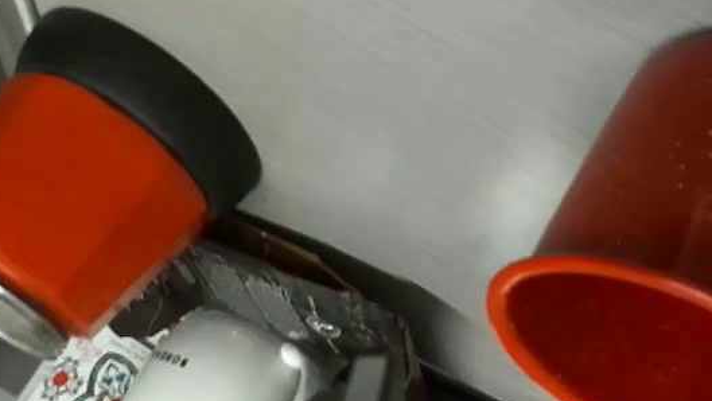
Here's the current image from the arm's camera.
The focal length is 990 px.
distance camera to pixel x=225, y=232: 49.3 centimetres
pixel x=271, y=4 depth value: 33.8 centimetres
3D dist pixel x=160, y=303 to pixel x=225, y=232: 7.5 centimetres
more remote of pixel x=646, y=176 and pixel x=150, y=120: pixel x=150, y=120
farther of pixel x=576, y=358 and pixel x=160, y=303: pixel x=160, y=303
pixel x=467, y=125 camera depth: 32.9 centimetres
